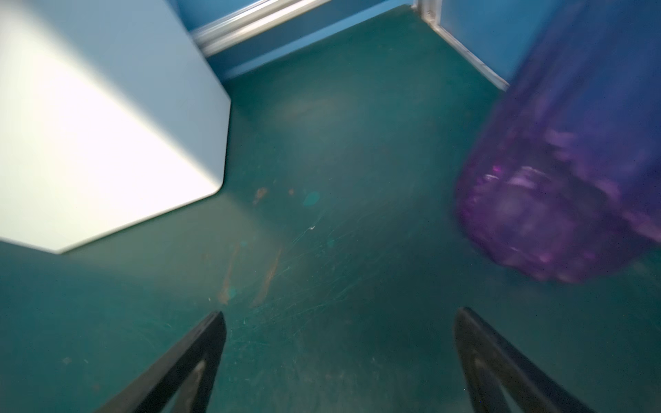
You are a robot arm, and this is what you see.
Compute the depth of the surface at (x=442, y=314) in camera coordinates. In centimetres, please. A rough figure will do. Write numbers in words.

seventeen centimetres

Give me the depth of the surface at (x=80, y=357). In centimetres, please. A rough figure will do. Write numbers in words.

twenty-three centimetres

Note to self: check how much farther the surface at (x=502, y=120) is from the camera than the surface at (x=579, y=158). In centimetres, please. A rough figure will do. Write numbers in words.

four centimetres

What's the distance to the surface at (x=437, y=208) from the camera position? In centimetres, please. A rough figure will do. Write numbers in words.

twenty-one centimetres

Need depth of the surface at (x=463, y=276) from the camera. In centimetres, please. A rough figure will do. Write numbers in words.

eighteen centimetres

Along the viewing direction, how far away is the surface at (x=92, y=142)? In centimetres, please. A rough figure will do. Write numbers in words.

twenty-one centimetres

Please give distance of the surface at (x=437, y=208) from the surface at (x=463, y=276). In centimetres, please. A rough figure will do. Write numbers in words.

six centimetres

